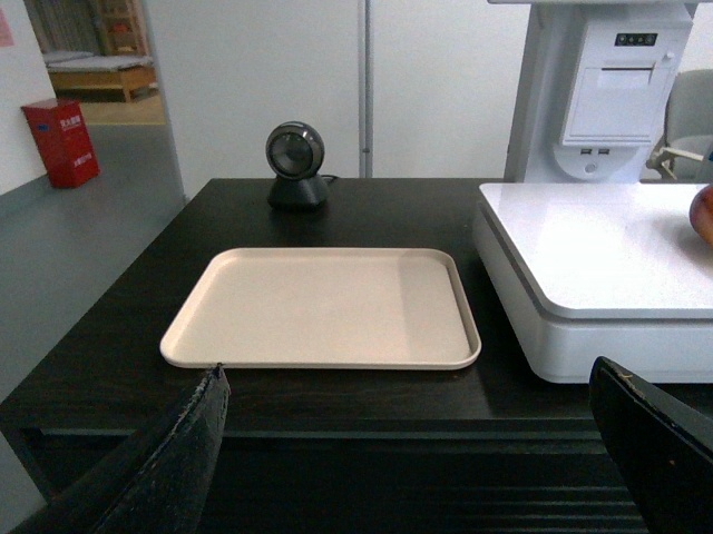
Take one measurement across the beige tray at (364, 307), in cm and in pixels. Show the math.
Real size ≈ 30.6 cm
Opposite edges: (183, 306), (469, 309)
Size in pixels = sqrt((469 - 183)^2 + (309 - 306)^2) = 286 px
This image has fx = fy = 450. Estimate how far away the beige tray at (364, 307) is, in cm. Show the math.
Distance from the camera = focal length * real size / size in pixels = 450 * 30.6 / 286 = 48.1 cm
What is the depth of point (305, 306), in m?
0.499
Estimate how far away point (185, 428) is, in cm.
8.0
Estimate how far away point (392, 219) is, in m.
0.704
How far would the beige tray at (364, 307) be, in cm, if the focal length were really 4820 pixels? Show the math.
Distance from the camera = focal length * real size / size in pixels = 4820 * 30.6 / 286 = 515.7 cm
